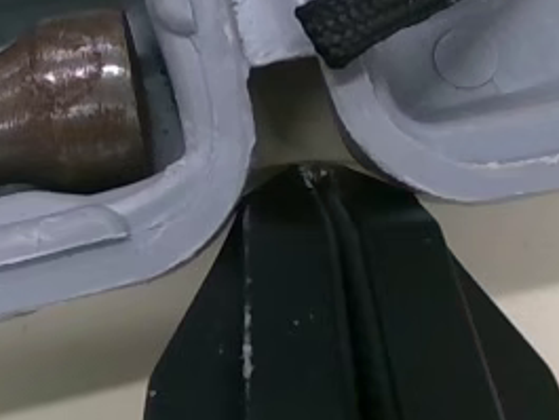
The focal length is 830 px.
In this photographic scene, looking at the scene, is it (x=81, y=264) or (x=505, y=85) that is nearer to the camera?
(x=81, y=264)

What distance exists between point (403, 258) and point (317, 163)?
0.063ft

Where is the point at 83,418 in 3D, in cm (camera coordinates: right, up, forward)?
(-2.4, -2.5, 10.1)

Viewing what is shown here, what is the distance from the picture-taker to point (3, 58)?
0.087m

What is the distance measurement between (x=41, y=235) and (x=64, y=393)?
0.030m

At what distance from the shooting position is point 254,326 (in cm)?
7.1

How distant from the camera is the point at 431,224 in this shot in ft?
0.276

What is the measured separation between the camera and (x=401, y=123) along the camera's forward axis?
0.274 feet

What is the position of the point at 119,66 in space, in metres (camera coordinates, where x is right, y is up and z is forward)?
(-0.017, 0.015, 0.085)

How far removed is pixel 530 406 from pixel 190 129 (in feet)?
0.131

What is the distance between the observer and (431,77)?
101 millimetres

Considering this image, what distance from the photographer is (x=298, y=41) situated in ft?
0.276

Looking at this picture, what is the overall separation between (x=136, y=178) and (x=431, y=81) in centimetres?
3.9

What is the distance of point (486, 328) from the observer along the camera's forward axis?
74 millimetres

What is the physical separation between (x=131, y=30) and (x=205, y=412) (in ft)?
0.152

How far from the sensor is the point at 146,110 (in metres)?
0.087

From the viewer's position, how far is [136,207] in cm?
8.0

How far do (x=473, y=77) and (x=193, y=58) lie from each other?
37 millimetres

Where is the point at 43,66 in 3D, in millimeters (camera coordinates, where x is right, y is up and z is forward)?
(-25, 15, 85)

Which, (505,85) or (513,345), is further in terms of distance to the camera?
(505,85)
